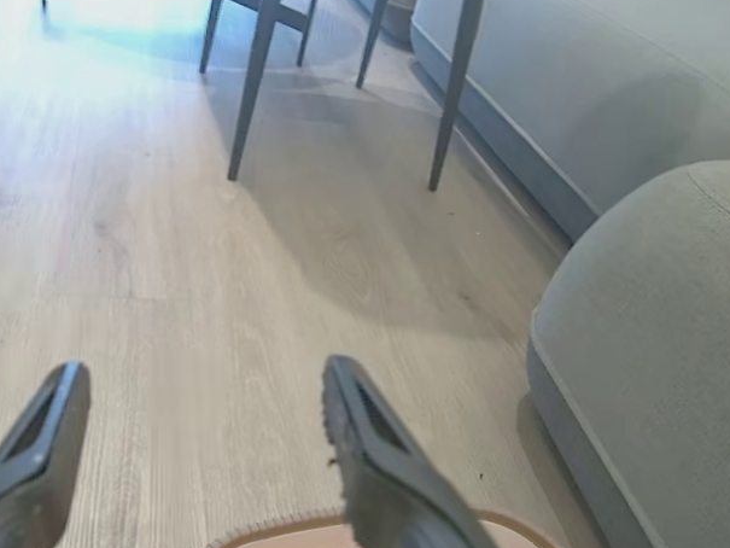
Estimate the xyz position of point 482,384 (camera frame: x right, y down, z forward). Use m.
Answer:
(0.146, 0.143, 0.809)

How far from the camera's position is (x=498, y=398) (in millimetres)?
797

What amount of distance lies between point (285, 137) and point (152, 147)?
11.04 inches

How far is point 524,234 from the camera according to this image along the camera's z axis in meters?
1.143

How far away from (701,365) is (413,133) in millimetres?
939

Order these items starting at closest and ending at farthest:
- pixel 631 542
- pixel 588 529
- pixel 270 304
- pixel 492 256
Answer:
pixel 631 542 → pixel 588 529 → pixel 270 304 → pixel 492 256

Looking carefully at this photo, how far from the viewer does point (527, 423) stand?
30.55 inches

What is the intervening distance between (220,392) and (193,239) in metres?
0.300

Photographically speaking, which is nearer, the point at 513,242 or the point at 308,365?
the point at 308,365

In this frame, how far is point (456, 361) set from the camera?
0.830 metres

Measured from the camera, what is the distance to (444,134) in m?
1.140

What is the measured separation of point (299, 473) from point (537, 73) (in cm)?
89.9

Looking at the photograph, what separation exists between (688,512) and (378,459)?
20.68 inches

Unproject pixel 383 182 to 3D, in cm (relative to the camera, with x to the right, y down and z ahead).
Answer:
(2.9, -17.4, 116.6)

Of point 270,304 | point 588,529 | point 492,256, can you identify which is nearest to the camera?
point 588,529

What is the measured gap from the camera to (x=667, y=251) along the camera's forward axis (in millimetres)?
583

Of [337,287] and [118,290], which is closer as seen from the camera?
[118,290]

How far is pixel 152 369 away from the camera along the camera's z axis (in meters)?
0.669

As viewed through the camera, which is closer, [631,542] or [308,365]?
[631,542]

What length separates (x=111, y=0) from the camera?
1.571m

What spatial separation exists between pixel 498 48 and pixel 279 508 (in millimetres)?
1067

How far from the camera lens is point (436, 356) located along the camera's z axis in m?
0.826

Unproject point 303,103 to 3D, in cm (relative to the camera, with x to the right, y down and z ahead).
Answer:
(-14.2, -38.9, 136.0)
